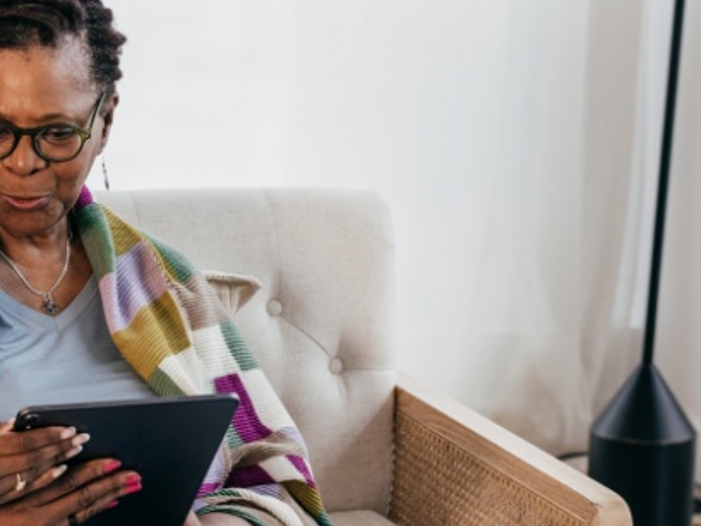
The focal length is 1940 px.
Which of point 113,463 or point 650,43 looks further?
point 650,43

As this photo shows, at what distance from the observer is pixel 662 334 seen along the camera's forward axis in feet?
13.0

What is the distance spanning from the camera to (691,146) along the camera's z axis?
3839 millimetres

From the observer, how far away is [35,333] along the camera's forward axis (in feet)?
6.57

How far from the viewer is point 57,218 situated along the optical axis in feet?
6.65

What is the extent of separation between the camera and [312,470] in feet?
7.53

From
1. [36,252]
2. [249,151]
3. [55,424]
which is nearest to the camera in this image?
[55,424]

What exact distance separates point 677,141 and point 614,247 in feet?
0.82

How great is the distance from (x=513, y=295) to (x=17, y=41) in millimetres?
1972

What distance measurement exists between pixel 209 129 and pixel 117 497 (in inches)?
75.4

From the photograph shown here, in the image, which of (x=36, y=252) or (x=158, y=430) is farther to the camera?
(x=36, y=252)

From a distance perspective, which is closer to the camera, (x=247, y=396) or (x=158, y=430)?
(x=158, y=430)

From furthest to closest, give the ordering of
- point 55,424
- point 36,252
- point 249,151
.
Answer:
point 249,151 > point 36,252 > point 55,424

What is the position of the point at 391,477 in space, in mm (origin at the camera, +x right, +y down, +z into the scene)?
(50, 262, 2367)

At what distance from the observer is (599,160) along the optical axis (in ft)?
12.4

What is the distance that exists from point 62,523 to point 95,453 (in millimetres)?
74

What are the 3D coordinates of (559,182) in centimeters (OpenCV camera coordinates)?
(40, -15, 378)

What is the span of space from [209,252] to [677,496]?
1.49m

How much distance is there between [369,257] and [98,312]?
44cm

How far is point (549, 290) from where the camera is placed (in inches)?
151

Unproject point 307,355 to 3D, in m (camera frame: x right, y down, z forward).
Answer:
(-0.05, 0.11, 2.32)

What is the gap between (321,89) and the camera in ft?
11.7

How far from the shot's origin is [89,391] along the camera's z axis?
1991mm
